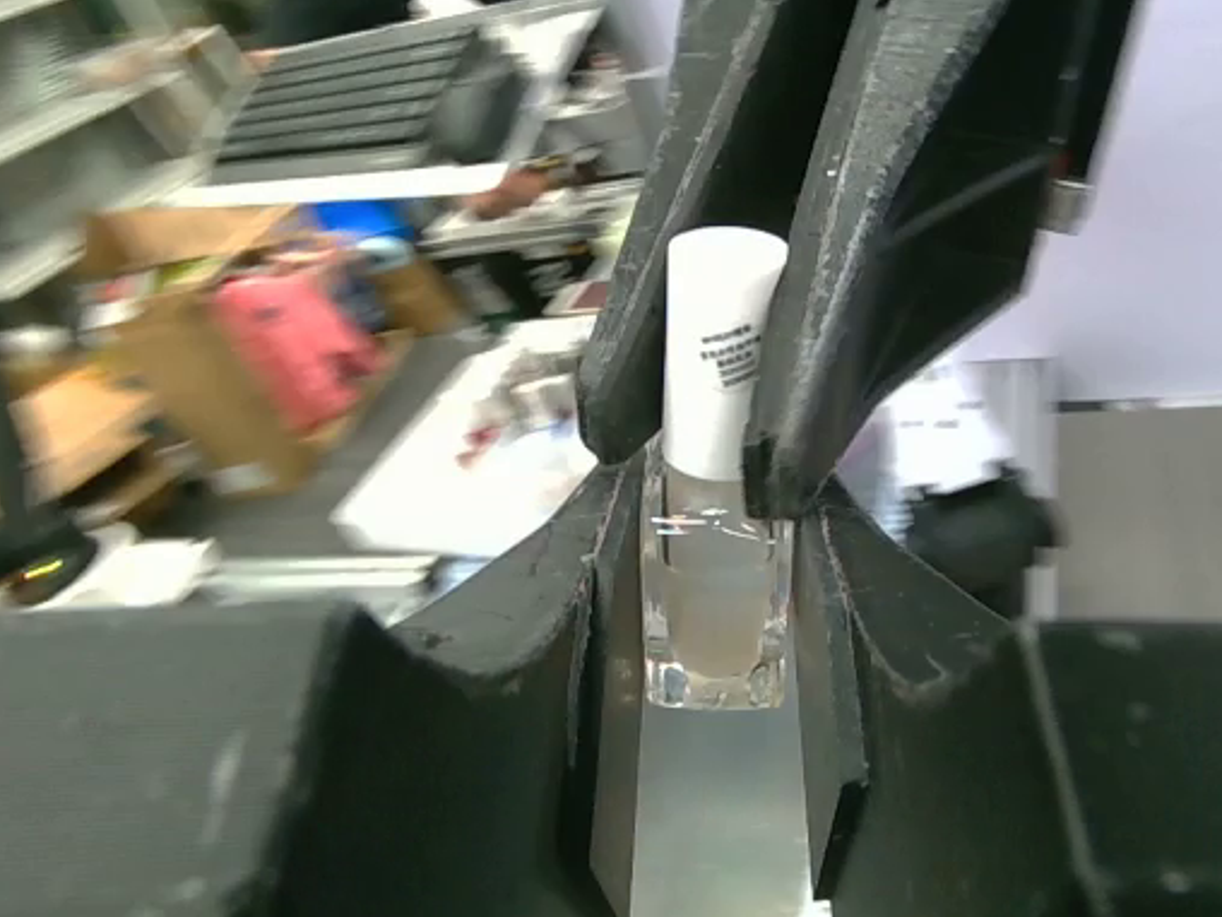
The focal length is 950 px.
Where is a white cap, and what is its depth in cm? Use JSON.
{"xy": [722, 270], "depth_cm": 11.0}
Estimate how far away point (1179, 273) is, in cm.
77.1
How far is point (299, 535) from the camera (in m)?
2.374
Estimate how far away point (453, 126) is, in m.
0.659
